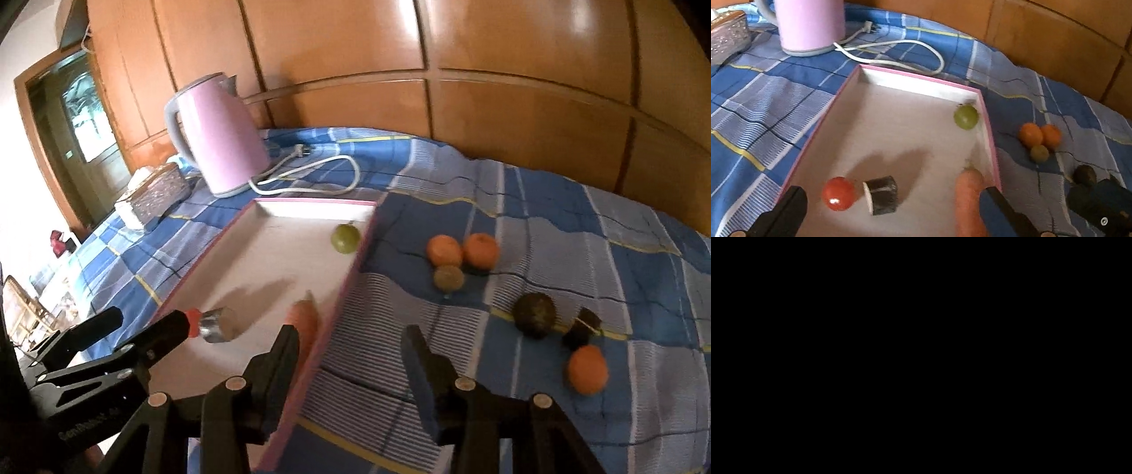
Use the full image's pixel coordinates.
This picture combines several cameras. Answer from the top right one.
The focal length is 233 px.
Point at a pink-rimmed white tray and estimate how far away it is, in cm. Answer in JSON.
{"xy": [902, 131], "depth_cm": 28.7}
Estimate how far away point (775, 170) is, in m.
0.223
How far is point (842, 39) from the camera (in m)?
0.459
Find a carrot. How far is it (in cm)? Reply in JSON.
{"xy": [972, 221], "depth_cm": 17.9}
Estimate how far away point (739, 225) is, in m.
0.167
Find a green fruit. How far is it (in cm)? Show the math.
Pixel: (966, 116)
Edges: (956, 109), (976, 124)
Span in pixels = √((976 − 956)² + (124 − 109)²) = 25 px
Real span ≈ 3.3 cm
Depth = focal length × real span / span in pixels = 233 × 3.3 / 25 = 30.8 cm
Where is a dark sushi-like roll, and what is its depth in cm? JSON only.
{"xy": [881, 196], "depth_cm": 18.4}
